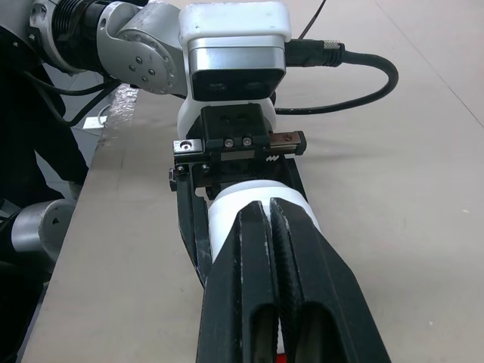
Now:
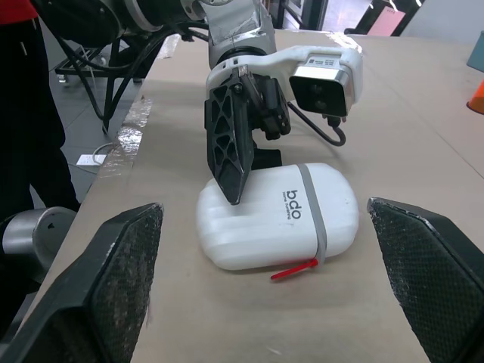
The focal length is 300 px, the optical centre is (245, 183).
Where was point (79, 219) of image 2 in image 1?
[73, 233]
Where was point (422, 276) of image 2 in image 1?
on the gripper
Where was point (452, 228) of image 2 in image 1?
on the gripper
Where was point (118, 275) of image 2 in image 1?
on the gripper
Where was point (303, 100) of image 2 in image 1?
moved
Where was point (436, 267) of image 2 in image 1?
on the gripper
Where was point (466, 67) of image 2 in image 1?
out of view
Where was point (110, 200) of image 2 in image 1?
[102, 208]
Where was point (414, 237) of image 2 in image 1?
on the gripper
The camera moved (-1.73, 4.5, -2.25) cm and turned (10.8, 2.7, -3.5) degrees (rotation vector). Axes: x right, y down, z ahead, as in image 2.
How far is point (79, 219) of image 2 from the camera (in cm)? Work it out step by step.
In image 1: (73, 233)
Lens distortion: small
Without the rotation = (73, 233) rotated by (-10.8, -2.7, 3.5) degrees = (40, 284)
Disparity in y = 284 − 219 = 65 px
Pixels from centre = 284 − 183 = 101 px
Depth = (focal length × move down − pixels from centre × move ahead) / disparity = (300 × 4.5 − 101 × (-2.25)) / 65 = (1350 − (-227.25)) / 65 = 1577.25 / 65 = 24.3 cm
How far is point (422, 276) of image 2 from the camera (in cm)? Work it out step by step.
In image 1: it moves with the camera, so can't triangulate
Estimated depth ≈ 7.2 cm
